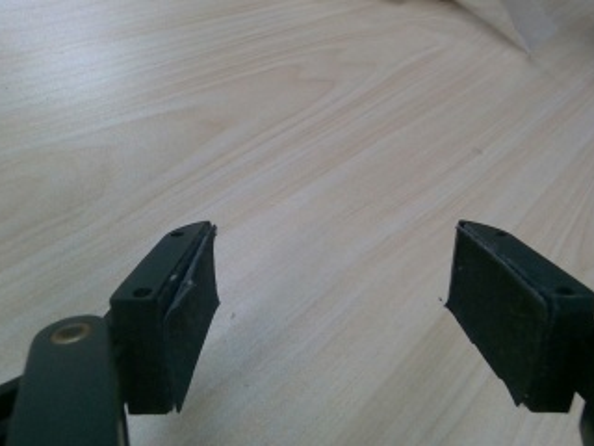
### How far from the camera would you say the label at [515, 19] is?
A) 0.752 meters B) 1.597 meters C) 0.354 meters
C

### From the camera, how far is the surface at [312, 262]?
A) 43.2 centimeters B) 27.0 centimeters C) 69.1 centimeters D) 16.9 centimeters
D

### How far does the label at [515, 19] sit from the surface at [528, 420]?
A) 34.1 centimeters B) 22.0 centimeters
A

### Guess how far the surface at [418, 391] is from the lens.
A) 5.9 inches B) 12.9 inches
A

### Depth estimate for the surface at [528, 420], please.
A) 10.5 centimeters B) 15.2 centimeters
B

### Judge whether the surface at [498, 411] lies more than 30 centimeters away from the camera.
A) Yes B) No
B

